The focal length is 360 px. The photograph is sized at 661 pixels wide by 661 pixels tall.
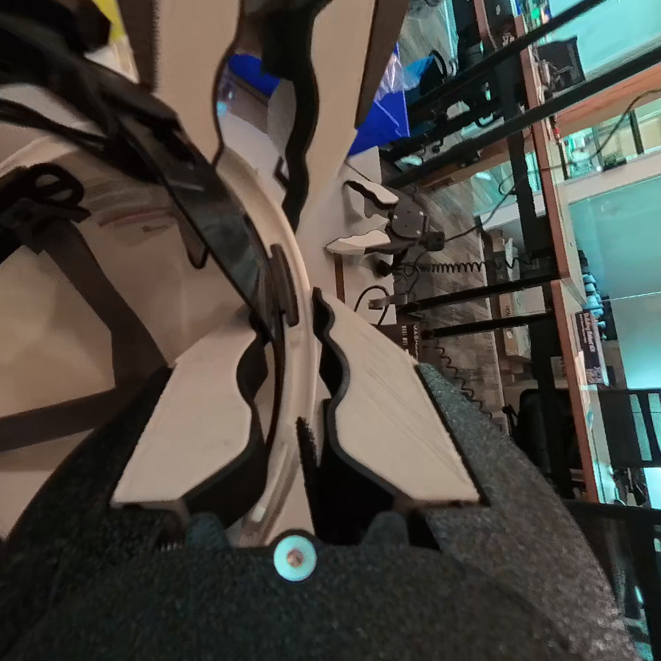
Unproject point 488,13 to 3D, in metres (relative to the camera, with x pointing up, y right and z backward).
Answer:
(1.537, 0.743, -1.804)

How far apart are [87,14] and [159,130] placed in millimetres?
37

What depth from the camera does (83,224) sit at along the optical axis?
7.46 inches

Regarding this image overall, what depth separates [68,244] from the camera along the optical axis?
19.8 cm

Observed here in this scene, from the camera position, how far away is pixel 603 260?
3.31 meters

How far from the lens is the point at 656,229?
3.12m

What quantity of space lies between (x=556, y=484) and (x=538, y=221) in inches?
41.86

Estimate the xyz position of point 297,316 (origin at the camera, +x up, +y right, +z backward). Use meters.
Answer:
(0.006, -0.014, -0.131)

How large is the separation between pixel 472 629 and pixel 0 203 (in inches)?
9.68

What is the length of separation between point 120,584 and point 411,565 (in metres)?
0.04

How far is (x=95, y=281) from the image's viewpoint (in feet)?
0.71

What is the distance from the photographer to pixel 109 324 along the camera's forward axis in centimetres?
23.1

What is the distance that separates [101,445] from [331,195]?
1.786 feet

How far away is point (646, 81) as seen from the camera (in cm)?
211.3

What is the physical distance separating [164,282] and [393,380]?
17.1 cm

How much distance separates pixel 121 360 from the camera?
239 millimetres

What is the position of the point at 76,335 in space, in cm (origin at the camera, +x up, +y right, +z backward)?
(-0.3, -17.8, -23.1)

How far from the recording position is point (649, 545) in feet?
2.91
